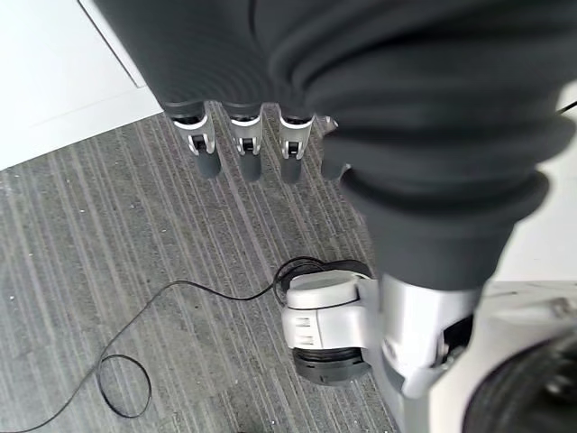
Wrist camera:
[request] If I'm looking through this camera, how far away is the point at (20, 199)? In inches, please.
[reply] 26.9 in
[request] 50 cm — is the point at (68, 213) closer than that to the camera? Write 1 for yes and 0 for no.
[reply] 0
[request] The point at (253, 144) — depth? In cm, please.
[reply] 17.4 cm
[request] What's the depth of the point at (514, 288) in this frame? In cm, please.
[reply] 11.1 cm
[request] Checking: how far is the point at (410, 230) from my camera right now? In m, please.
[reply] 0.062 m
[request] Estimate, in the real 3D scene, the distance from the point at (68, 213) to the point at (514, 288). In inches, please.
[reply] 33.6 in
